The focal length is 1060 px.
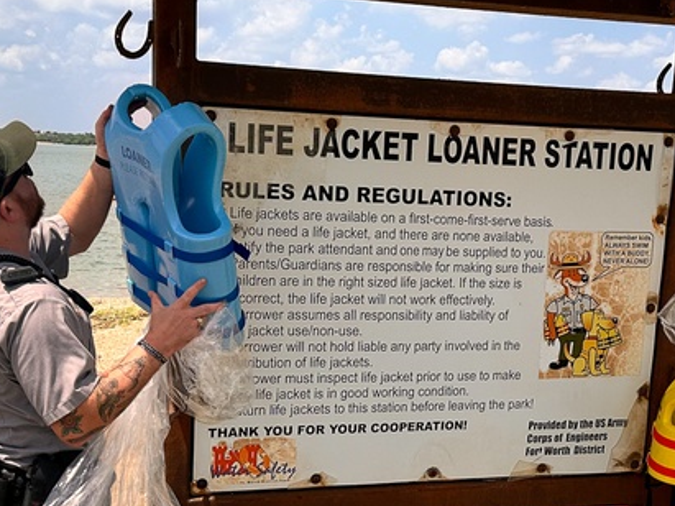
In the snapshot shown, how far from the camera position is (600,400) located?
384cm

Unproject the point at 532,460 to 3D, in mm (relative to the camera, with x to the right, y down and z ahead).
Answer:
(714, 759, 3790)

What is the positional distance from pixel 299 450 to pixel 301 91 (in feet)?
3.84

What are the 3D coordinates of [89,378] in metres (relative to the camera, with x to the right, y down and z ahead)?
(-0.62, 0.32, 2.70)

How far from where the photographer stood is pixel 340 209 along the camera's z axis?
349 cm

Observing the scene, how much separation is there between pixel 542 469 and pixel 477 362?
0.50 m

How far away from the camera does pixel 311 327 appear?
3.49 metres

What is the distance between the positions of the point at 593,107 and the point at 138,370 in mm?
1886

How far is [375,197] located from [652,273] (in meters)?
1.11

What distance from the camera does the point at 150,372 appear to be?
2.73 metres

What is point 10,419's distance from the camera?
2.84 meters

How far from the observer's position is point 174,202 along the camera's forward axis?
284 centimetres

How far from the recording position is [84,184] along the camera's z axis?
330 centimetres

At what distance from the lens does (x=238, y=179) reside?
11.0 ft

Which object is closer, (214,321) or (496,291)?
(214,321)

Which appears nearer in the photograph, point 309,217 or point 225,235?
point 225,235

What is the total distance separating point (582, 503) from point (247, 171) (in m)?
1.74

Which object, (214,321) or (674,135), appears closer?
(214,321)

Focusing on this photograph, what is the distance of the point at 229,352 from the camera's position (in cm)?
310

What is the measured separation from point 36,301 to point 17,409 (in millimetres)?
335

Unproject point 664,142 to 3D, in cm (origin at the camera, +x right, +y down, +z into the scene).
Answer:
(118, -40, 379)
